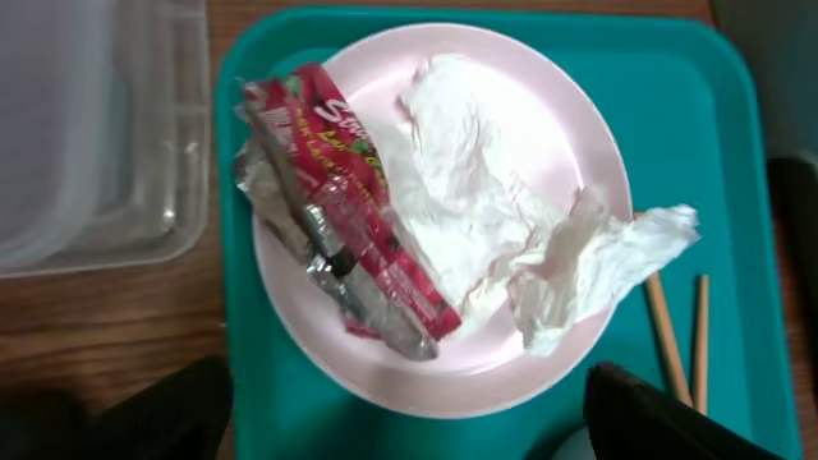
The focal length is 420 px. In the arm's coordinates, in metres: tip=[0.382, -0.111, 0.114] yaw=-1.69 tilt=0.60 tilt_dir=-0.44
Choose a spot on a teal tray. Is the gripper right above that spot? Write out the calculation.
Teal tray: at (716, 153)
Going straight down, the gripper lands at: (369, 334)
Gap right in the image ≈ 0.220 m
Gap up in the image ≈ 0.102 m
Image right, in the arm's axes = (cos(yaw), sin(yaw)) = (cos(-1.69), sin(-1.69)) = (-0.119, -0.993)
Image up, in the arm's axes = (-sin(yaw), cos(yaw)) = (0.993, -0.119)
Move = gap right * image right + gap up * image up = 0.220 * (-0.119, -0.993) + 0.102 * (0.993, -0.119) = (0.075, -0.231) m
Target = tip + move = (0.382, -0.111) + (0.075, -0.231) = (0.457, -0.342) m
Distance to move = sqrt(0.075^2 + (-0.231)^2) = 0.243 m
Lined up (within 0.02 m)? 0.243 >= 0.02, so no
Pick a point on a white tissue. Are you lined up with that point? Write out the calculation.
White tissue: at (499, 230)
Going straight down, the gripper lands at: (369, 334)
Gap right in the image ≈ 0.071 m
Gap up in the image ≈ 0.048 m
Image right, in the arm's axes = (cos(yaw), sin(yaw)) = (cos(-1.69), sin(-1.69)) = (-0.119, -0.993)
Image up, in the arm's axes = (-sin(yaw), cos(yaw)) = (0.993, -0.119)
Move = gap right * image right + gap up * image up = 0.071 * (-0.119, -0.993) + 0.048 * (0.993, -0.119) = (0.039, -0.076) m
Target = tip + move = (0.382, -0.111) + (0.039, -0.076) = (0.421, -0.187) m
Distance to move = sqrt(0.039^2 + (-0.076)^2) = 0.085 m
Lined up (within 0.02 m)? 0.085 >= 0.02, so no
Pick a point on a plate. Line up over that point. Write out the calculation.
Plate: at (563, 116)
Going straight down, the gripper lands at: (369, 334)
Gap right in the image ≈ 0.102 m
Gap up in the image ≈ 0.107 m
Image right, in the arm's axes = (cos(yaw), sin(yaw)) = (cos(-1.69), sin(-1.69)) = (-0.119, -0.993)
Image up, in the arm's axes = (-sin(yaw), cos(yaw)) = (0.993, -0.119)
Move = gap right * image right + gap up * image up = 0.102 * (-0.119, -0.993) + 0.107 * (0.993, -0.119) = (0.094, -0.114) m
Target = tip + move = (0.382, -0.111) + (0.094, -0.114) = (0.476, -0.225) m
Distance to move = sqrt(0.094^2 + (-0.114)^2) = 0.148 m
Lined up already (within 0.02 m)? 0.148 >= 0.02, so no
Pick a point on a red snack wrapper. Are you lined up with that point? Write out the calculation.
Red snack wrapper: at (343, 222)
Going straight down, the gripper lands at: (369, 334)
Gap right in the image ≈ -0.012 m
Gap up in the image ≈ 0.042 m
Image right, in the arm's axes = (cos(yaw), sin(yaw)) = (cos(-1.69), sin(-1.69)) = (-0.119, -0.993)
Image up, in the arm's axes = (-sin(yaw), cos(yaw)) = (0.993, -0.119)
Move = gap right * image right + gap up * image up = -0.012 * (-0.119, -0.993) + 0.042 * (0.993, -0.119) = (0.043, 0.007) m
Target = tip + move = (0.382, -0.111) + (0.043, 0.007) = (0.425, -0.104) m
Distance to move = sqrt(0.043^2 + 0.007^2) = 0.044 m
Lined up (within 0.02 m)? 0.044 >= 0.02, so no
